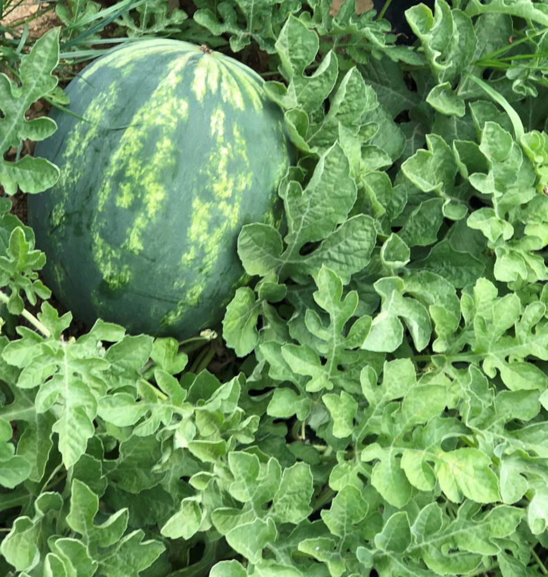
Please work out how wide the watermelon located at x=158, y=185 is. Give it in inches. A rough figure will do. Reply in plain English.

The watermelon located at x=158, y=185 has a width of 10 in.

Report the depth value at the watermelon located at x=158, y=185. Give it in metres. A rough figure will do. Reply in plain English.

The watermelon located at x=158, y=185 is at a depth of 0.84 m.

